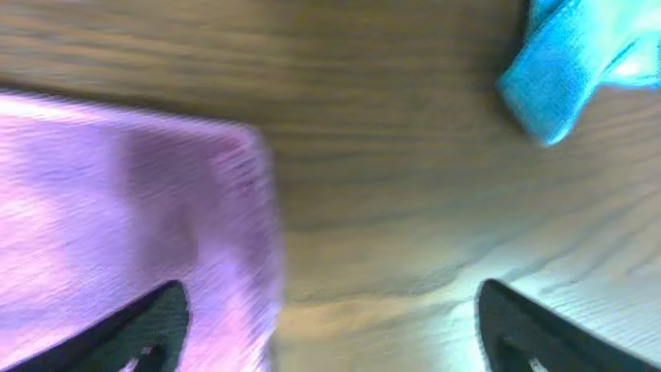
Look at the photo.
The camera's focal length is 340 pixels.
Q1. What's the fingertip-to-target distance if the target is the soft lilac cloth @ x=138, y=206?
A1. 0.072m.

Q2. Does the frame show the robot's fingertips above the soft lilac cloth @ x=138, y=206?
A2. No.

